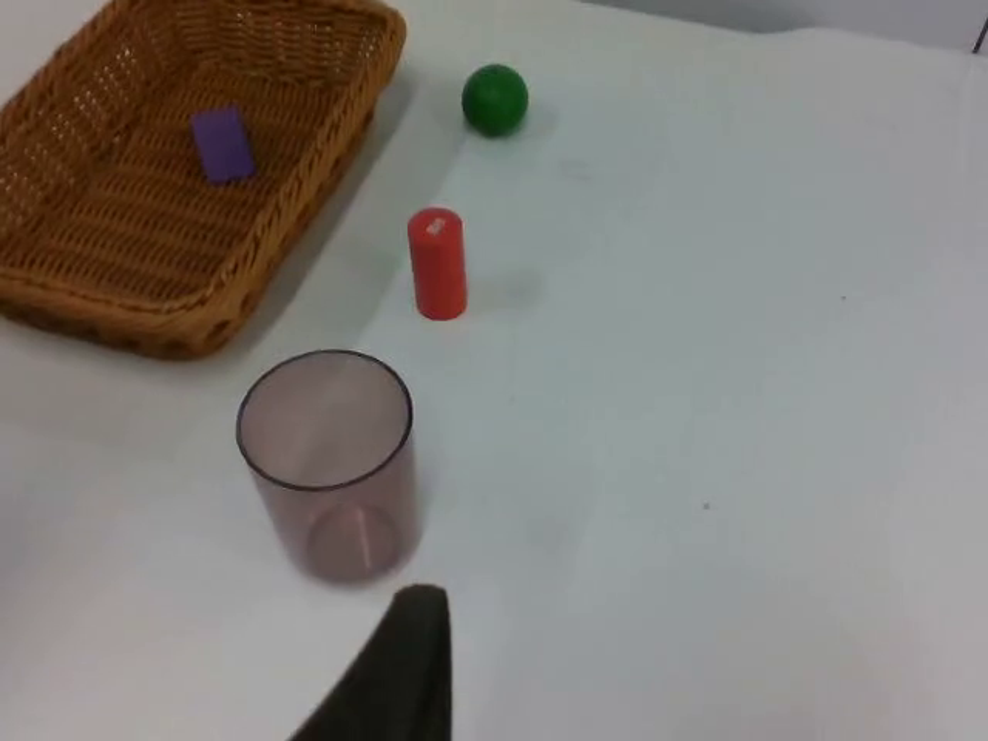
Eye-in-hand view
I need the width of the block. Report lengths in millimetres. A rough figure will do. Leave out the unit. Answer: 32
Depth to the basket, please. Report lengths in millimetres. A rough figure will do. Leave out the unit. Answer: 568
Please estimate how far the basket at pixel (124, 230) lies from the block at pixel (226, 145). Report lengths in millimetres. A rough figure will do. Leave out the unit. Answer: 80
